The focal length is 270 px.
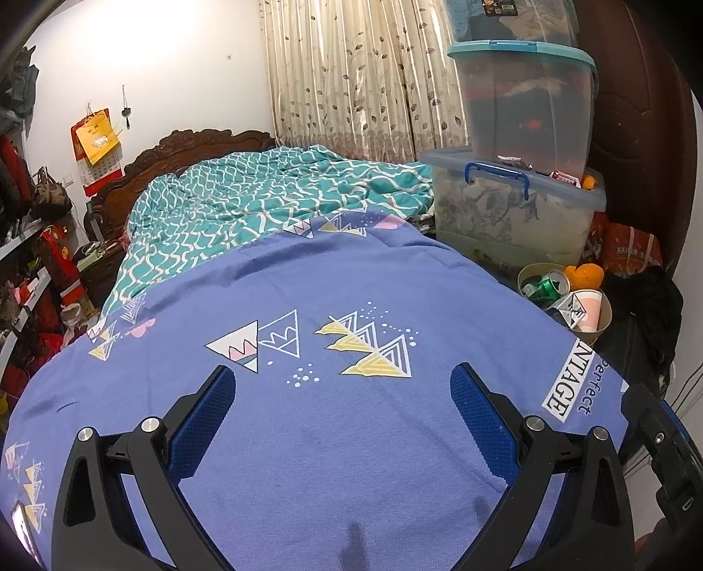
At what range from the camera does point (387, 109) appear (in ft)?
4.07

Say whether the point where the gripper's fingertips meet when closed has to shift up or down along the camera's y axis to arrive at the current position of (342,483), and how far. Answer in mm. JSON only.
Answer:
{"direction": "down", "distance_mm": 129}

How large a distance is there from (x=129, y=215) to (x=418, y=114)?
83.04 inches

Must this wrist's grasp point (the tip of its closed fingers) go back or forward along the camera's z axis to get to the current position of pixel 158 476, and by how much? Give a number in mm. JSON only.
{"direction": "back", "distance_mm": 89}

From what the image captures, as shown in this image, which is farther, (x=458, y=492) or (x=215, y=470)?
(x=215, y=470)

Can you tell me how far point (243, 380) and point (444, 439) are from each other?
23.7 centimetres

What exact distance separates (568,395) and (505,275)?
41.8 centimetres

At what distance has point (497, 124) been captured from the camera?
1.494ft

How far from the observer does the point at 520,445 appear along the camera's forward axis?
55 millimetres

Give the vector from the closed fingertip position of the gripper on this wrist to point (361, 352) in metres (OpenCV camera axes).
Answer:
(0.019, 0.035, 0.193)

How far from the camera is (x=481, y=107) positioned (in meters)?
0.46

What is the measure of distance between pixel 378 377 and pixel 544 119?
604mm

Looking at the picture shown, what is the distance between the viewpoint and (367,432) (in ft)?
0.77

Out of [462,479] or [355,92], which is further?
[355,92]

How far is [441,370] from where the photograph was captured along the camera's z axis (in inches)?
11.14

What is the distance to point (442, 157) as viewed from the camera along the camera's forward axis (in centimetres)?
53.3

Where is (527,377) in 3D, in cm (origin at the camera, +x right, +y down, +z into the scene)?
(20.9, 9.5, 24.9)

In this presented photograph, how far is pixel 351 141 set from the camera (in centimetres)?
157.4

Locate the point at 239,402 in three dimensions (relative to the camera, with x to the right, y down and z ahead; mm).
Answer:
(-122, 123, 277)

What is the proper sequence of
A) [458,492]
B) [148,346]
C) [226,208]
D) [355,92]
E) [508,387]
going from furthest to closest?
[355,92]
[226,208]
[148,346]
[508,387]
[458,492]

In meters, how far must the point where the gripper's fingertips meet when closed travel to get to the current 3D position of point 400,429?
0.15

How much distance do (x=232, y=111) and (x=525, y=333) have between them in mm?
2576

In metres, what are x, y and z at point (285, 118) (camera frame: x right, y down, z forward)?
(-0.529, -1.555, 1.972)

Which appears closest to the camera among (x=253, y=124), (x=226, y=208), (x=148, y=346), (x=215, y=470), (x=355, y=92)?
(x=215, y=470)

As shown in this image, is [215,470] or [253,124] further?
[253,124]

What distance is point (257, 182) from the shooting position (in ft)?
5.16

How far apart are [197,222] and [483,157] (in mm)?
1138
